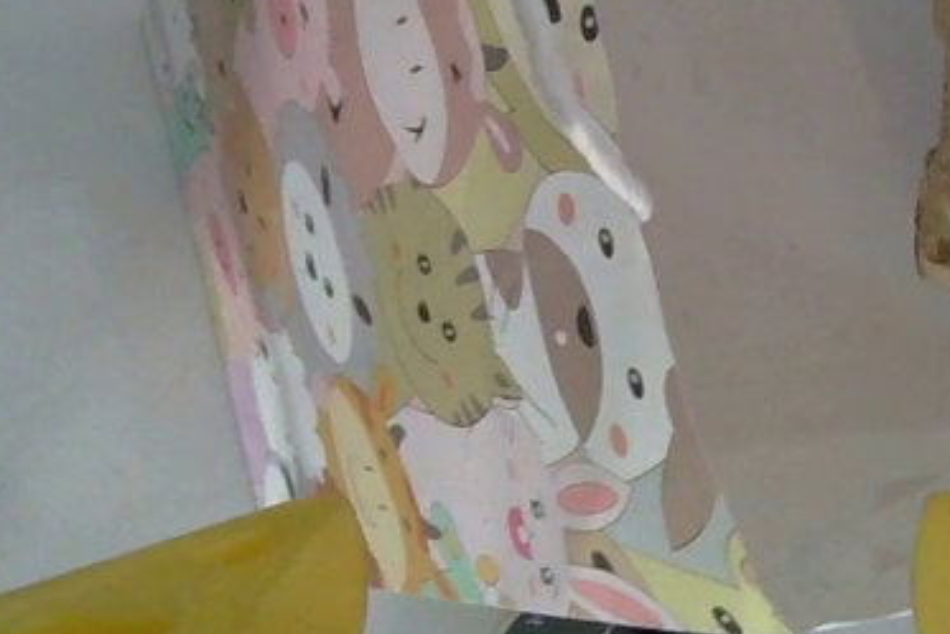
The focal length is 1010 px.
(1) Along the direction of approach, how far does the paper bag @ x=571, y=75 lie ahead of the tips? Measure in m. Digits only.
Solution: 0.067
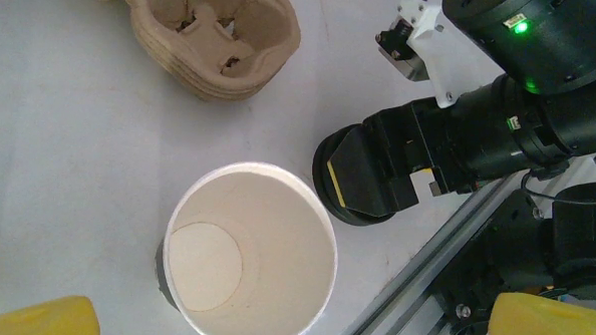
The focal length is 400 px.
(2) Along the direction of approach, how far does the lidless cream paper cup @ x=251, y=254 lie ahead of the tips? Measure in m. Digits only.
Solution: 0.156
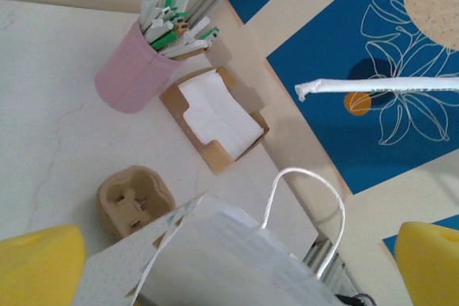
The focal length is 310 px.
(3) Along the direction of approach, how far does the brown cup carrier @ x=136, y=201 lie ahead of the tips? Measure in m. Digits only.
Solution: 0.313
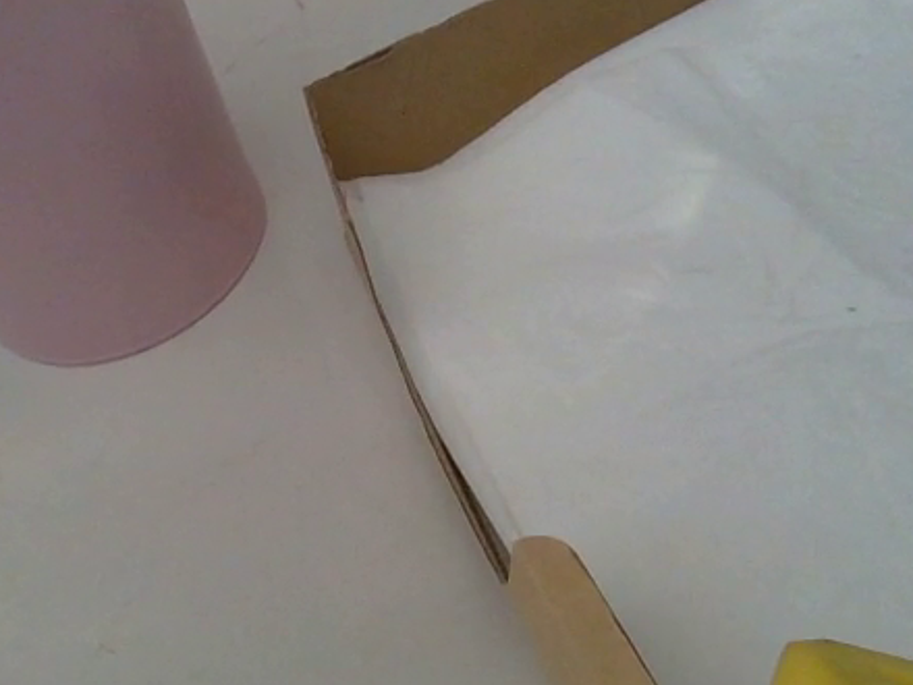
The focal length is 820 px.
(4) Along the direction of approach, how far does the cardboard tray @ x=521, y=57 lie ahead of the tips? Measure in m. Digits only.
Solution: 0.188
